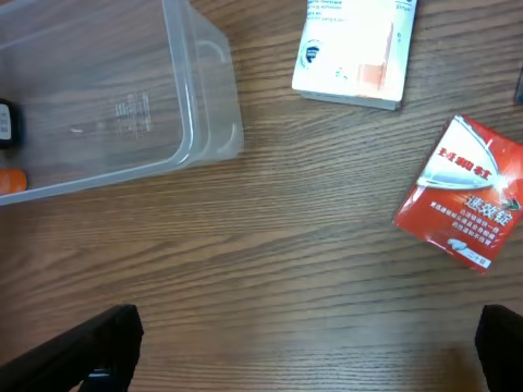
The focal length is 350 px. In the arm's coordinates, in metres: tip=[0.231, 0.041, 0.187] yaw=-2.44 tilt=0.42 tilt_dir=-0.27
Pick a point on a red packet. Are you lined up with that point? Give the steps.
Red packet: pixel (485, 174)
Spot straight below the gripper: (365, 217)
Offset right in the image ~ 0.081 m
Offset up in the image ~ 0.037 m
Image right, in the arm's axes = (cos(yaw), sin(yaw)) = (cos(-2.44), sin(-2.44)) = (-0.764, -0.645)
Image up, in the arm's axes = (-sin(yaw), cos(yaw)) = (0.645, -0.764)
Move = offset right * image right + offset up * image up = 0.081 * (-0.764, -0.645) + 0.037 * (0.645, -0.764) = (-0.038, -0.081) m
Goal = tip + move = (0.231, 0.041) + (-0.038, -0.081) = (0.193, -0.040) m
Length of the move = sqrt((-0.038)**2 + (-0.081)**2) = 0.089 m
Lined up (within 0.02 m)? 0.089 >= 0.02, so no
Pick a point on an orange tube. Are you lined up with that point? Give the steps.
Orange tube: pixel (0, 181)
Spot straight below the gripper: (365, 217)
Offset right in the image ~ -0.357 m
Offset up in the image ~ 0.024 m
Image right, in the arm's axes = (cos(yaw), sin(yaw)) = (cos(-2.44), sin(-2.44)) = (-0.764, -0.645)
Image up, in the arm's axes = (-sin(yaw), cos(yaw)) = (0.645, -0.764)
Move = offset right * image right + offset up * image up = -0.357 * (-0.764, -0.645) + 0.024 * (0.645, -0.764) = (0.288, 0.212) m
Goal = tip + move = (0.231, 0.041) + (0.288, 0.212) = (0.519, 0.253) m
Length of the move = sqrt(0.288**2 + 0.212**2) = 0.358 m
Lined up (within 0.02 m)? 0.358 >= 0.02, so no
